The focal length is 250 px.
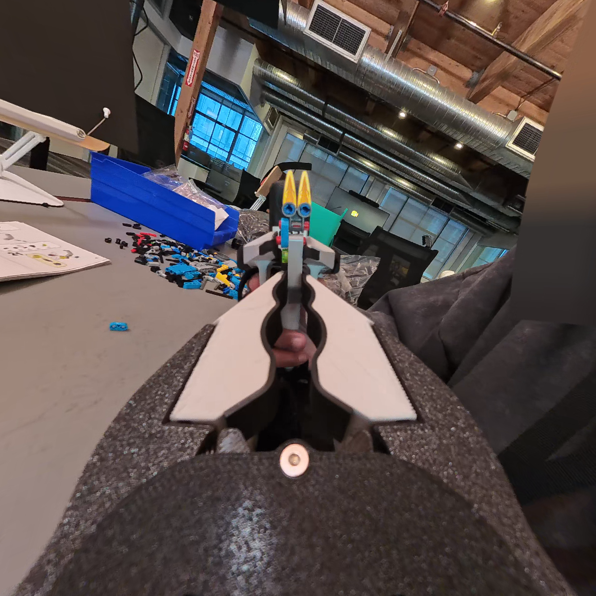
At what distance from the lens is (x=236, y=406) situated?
6.5cm

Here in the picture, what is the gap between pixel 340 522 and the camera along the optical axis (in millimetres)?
43

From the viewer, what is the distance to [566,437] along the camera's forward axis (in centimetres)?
18.1

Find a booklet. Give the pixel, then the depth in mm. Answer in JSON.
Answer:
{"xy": [41, 254], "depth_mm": 307}

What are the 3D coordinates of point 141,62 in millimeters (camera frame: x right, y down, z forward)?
(-2651, -3986, 4233)

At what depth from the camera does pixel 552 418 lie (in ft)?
0.628

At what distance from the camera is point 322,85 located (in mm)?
4698

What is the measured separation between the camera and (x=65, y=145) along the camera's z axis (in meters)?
3.514

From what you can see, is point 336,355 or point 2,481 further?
point 2,481

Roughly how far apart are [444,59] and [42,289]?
4975 mm

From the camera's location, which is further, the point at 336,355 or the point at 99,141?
the point at 99,141

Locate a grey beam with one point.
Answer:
[292, 291]

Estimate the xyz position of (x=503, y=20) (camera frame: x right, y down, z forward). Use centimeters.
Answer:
(215.9, -292.0, 263.3)

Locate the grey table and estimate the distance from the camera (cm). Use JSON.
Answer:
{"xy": [65, 354], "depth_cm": 20.9}

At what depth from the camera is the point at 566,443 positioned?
180 mm

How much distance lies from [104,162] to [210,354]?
0.654 m

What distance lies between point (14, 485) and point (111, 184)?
594 mm

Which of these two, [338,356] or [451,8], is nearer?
[338,356]

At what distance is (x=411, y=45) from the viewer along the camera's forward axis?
332.1 centimetres

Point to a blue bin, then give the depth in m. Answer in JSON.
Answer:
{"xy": [154, 196], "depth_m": 0.543}

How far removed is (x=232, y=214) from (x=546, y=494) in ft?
2.544
